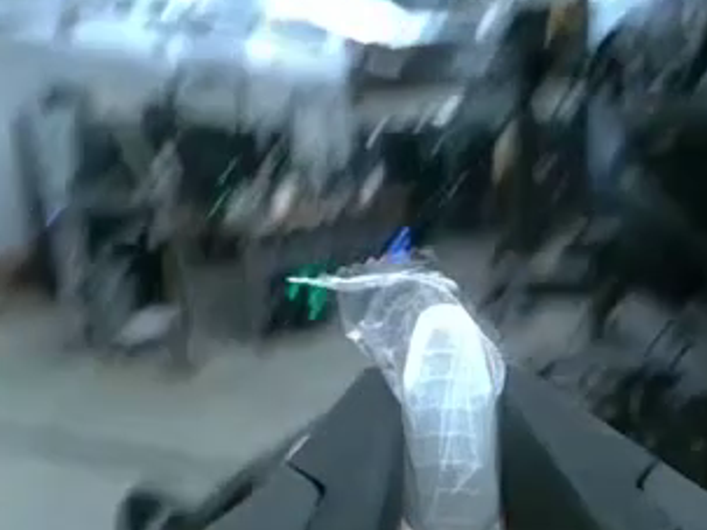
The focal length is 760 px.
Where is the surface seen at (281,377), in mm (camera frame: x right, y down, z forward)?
(-401, 624, 4234)

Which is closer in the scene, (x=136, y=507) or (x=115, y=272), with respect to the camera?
(x=136, y=507)

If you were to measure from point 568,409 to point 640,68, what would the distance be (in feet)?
0.75

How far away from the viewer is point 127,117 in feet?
16.38

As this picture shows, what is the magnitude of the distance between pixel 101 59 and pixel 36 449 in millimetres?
2710

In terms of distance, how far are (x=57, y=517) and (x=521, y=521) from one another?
114.82 inches

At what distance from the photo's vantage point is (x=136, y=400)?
3894 millimetres

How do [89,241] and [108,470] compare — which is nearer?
[108,470]

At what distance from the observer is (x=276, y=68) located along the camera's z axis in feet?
16.45

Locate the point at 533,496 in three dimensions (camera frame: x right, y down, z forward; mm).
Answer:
(19, 24, 79)

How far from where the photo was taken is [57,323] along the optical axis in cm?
513.4

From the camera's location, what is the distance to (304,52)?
194.59 inches

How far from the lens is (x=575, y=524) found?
0.07 meters

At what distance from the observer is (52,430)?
350.6 centimetres

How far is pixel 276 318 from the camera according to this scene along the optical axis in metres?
5.17

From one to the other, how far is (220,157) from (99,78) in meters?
0.93

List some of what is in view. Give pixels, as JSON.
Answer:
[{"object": "wrapped toothbrush", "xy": [451, 395]}]

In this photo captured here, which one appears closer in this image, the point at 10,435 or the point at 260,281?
the point at 10,435
